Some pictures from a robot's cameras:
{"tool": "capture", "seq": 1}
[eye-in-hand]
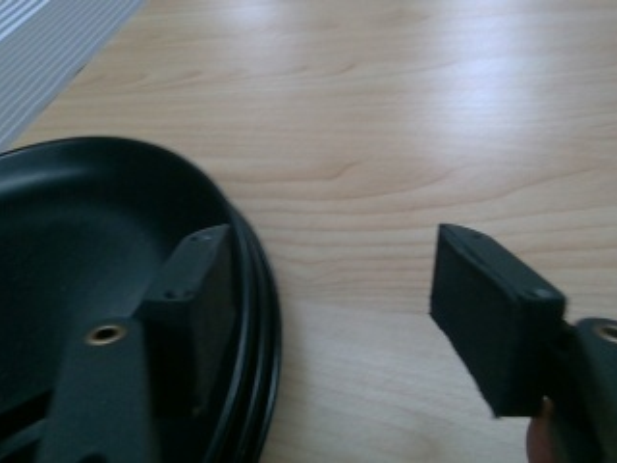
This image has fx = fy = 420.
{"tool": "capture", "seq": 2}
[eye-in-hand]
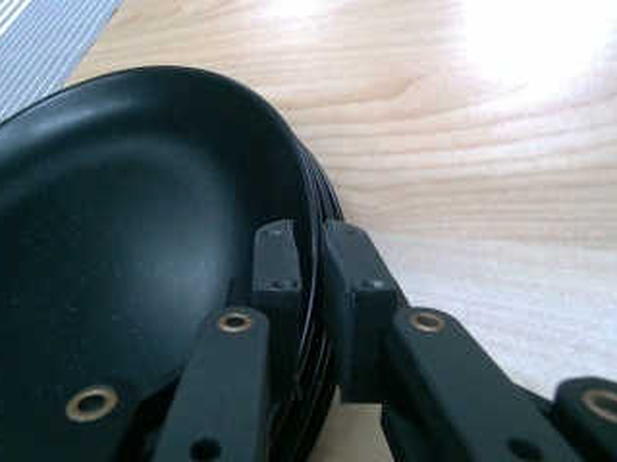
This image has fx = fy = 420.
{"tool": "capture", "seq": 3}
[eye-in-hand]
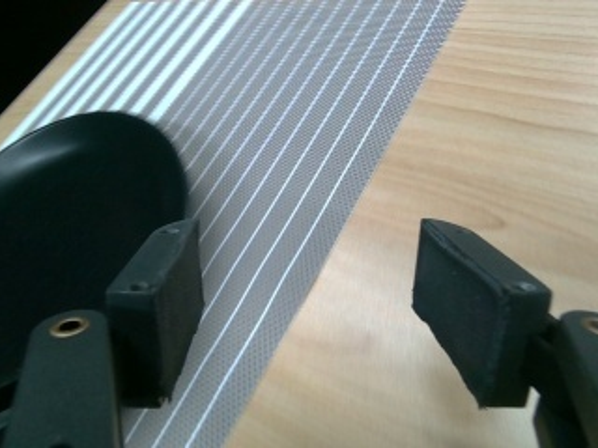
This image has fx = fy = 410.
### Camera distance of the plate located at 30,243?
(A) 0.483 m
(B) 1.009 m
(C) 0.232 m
(C)

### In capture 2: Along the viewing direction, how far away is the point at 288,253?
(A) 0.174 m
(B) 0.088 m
(B)

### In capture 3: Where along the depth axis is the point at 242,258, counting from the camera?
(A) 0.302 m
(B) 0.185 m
(B)

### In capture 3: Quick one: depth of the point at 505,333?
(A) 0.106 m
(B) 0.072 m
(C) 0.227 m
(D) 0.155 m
(B)

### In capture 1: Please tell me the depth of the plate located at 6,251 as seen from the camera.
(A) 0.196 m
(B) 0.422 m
(A)

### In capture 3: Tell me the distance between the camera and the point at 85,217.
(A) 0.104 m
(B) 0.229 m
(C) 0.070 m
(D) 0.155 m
(B)

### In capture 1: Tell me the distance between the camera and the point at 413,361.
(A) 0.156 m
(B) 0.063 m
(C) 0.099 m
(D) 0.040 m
(A)

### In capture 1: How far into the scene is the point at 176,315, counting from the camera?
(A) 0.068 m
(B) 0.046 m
(A)

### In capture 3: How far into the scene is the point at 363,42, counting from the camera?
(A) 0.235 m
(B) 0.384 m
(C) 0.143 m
(A)

